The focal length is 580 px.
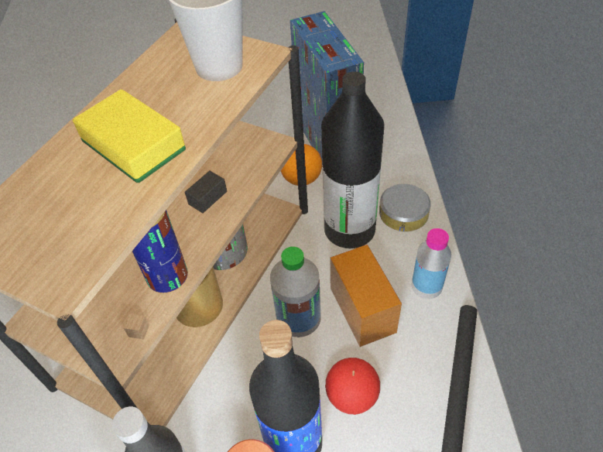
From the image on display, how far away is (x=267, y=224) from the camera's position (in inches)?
39.06

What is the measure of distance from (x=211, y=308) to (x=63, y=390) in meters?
0.237

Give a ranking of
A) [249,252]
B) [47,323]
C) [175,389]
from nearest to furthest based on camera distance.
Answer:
[47,323] < [175,389] < [249,252]

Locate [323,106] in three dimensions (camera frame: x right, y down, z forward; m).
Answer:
(0.036, -0.199, 0.966)

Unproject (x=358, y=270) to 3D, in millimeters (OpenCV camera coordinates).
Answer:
(81, 64, 833)

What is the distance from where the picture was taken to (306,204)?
1.001 m

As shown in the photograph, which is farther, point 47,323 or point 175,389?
point 175,389

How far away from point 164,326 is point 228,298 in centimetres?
21.5

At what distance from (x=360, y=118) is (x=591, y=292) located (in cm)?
146.9

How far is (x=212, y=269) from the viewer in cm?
82.2

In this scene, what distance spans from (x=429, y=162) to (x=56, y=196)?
68.6cm

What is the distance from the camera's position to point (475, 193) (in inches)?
86.17

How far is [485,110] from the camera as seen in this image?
247.4cm

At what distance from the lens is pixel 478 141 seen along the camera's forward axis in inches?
92.92

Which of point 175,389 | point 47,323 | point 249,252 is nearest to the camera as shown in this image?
point 47,323

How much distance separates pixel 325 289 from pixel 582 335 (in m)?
1.242

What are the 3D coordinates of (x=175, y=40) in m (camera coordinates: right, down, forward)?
(-0.171, -0.251, 0.786)

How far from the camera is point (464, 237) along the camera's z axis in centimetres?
206.3

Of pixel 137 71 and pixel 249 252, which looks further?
pixel 249 252

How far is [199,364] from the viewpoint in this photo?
2.747 feet

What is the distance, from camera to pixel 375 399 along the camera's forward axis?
0.762 meters

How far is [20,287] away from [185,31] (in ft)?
1.104
